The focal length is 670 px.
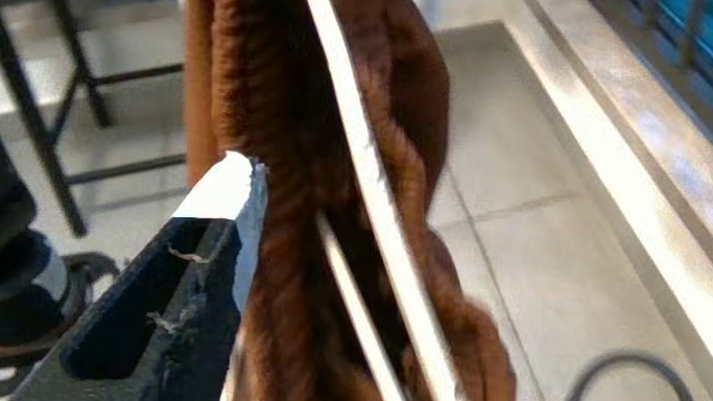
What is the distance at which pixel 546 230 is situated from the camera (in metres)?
1.258

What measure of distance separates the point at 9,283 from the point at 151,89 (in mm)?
1294

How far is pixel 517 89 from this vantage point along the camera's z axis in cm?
159.3

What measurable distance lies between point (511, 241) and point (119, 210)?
0.819 meters

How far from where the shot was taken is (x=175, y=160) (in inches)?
60.13

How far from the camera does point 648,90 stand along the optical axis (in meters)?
1.107

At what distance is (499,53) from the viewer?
1715 millimetres

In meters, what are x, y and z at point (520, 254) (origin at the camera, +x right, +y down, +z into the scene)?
(0.306, 0.100, 1.225)

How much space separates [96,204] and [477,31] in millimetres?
978

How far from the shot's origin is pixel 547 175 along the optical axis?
4.470 feet

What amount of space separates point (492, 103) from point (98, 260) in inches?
42.29

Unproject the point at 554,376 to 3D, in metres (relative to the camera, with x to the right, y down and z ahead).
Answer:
(0.316, 0.280, 1.035)

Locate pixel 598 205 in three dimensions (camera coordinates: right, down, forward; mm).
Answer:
(481, 9, 1282)

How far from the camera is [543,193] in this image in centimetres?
132.9

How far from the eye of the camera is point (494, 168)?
1.402m

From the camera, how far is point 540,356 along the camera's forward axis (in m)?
1.065

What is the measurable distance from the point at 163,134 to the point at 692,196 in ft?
3.966

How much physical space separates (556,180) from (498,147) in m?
0.160
